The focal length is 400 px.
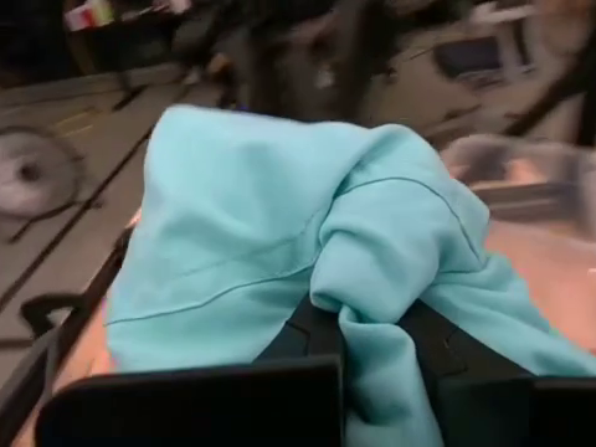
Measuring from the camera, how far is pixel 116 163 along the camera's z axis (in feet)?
11.047

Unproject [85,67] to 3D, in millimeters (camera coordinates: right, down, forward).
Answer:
(-2420, -1782, 4814)

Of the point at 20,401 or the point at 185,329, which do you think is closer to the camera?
the point at 185,329

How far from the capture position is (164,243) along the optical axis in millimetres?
111

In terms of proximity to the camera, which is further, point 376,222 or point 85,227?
point 85,227

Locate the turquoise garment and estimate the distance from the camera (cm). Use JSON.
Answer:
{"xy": [343, 248], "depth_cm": 8.9}

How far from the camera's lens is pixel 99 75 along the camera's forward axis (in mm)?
4880

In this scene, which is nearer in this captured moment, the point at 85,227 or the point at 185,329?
the point at 185,329

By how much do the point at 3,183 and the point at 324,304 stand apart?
304.9 cm

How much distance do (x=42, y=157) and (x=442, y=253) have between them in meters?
3.005

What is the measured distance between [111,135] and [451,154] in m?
3.969

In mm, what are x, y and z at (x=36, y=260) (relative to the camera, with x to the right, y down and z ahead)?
(-1507, 214, 2453)

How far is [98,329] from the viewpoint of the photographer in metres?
0.599

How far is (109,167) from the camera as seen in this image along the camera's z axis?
3341 mm

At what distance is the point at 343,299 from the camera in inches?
3.28

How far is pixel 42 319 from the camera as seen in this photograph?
2.020 ft

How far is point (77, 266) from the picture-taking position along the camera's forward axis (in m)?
2.329

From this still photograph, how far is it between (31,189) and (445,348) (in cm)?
305.4
